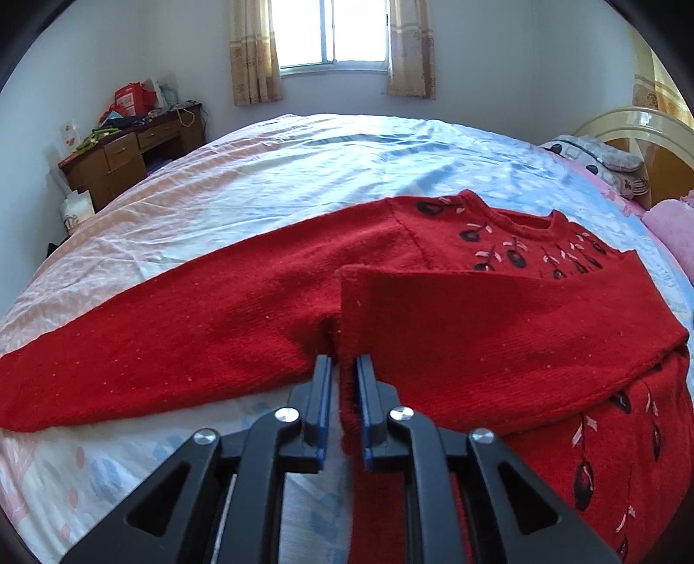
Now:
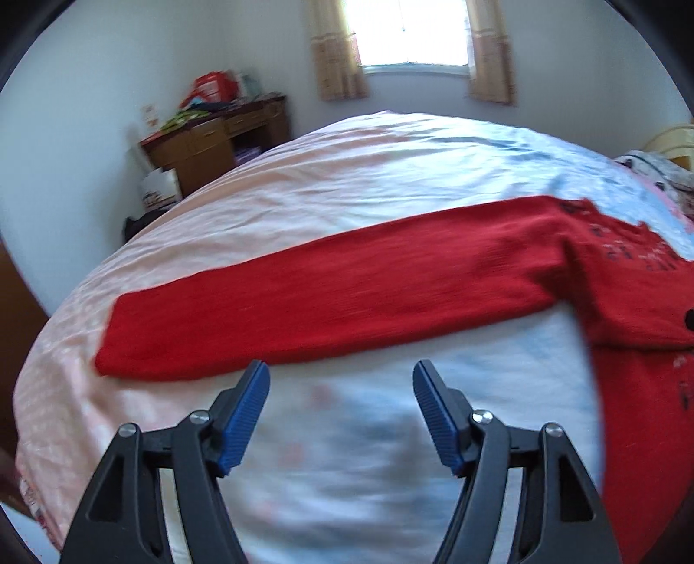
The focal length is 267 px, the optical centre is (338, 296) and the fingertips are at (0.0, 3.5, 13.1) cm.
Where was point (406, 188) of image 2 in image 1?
[231, 213]
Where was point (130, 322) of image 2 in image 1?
[5, 382]
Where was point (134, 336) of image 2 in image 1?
[8, 394]
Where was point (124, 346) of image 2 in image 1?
[2, 402]
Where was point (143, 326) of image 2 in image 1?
[11, 385]
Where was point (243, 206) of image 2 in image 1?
[87, 256]
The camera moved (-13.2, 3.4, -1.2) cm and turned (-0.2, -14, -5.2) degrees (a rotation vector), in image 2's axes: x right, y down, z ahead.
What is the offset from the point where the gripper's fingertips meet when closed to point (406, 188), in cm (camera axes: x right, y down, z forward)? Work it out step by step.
Match in image 1: (231, 213)
Lens distortion: too large to triangulate
Depth by eye ~ 31.1 cm
Right of the camera ~ 8.6 cm
Down from the camera ~ -13.7 cm
Offset = (right, down, depth) - fingertips = (8.6, -13.7, 31.1) - (0.0, 3.5, 13.1) = (8.6, -17.2, 18.0) cm
Between the fingers? no
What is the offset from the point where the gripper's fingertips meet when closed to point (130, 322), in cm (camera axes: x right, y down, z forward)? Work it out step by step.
Match in image 1: (5, 382)
Lens distortion: too large to triangulate
Depth by eye ~ 16.4 cm
Right of the camera ~ -16.6 cm
Down from the camera ~ 2.1 cm
Offset = (right, down, depth) - fingertips = (-16.6, 2.1, 16.4) - (0.0, 3.5, 13.1) = (-16.6, -1.4, 3.3) cm
Between the fingers? no
